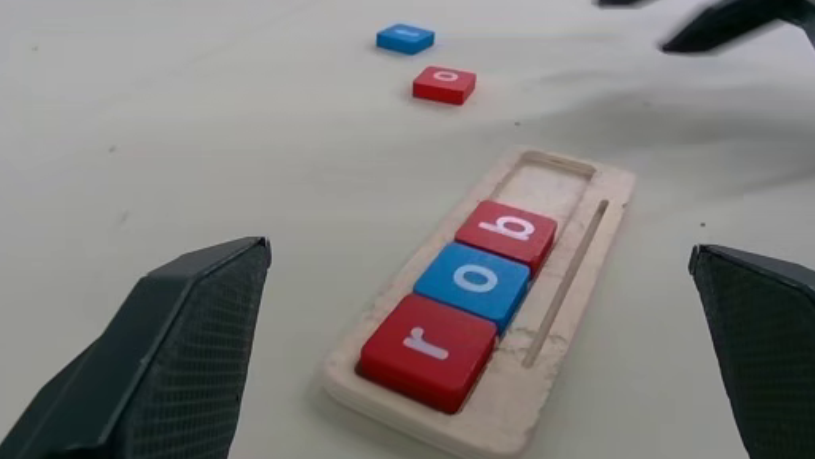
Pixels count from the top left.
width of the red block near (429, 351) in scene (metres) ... 0.03
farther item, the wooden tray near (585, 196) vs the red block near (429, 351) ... wooden tray
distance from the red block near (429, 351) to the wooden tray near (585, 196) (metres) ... 0.12
